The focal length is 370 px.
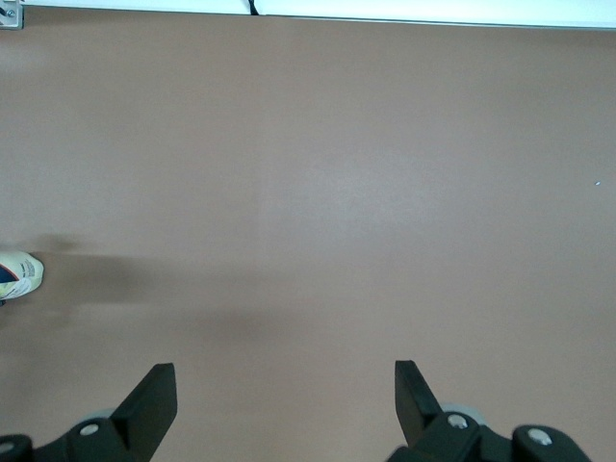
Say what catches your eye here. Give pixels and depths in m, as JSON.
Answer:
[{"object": "can", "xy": [19, 273], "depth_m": 0.554}]

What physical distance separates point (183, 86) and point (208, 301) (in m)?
0.367

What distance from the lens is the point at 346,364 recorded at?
637 mm

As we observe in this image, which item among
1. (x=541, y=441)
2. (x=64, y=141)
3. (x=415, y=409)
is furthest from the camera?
(x=64, y=141)

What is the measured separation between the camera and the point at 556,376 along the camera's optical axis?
64.8 cm

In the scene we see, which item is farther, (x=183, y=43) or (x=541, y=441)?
(x=183, y=43)

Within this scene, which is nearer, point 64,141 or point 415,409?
point 415,409

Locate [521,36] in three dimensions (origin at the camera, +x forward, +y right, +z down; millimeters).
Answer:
(640, 366, -341)

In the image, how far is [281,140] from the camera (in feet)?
2.072

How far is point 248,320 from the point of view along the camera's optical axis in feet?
2.073

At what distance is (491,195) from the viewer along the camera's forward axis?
642 millimetres

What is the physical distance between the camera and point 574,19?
2.039 ft

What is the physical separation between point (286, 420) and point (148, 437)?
57.0 cm

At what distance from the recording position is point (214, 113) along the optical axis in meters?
0.628

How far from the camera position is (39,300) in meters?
0.620

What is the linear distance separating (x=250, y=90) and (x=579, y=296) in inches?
26.54

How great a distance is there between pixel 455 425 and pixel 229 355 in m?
0.580

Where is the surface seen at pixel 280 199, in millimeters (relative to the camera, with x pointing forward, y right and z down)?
(632, -51, -56)
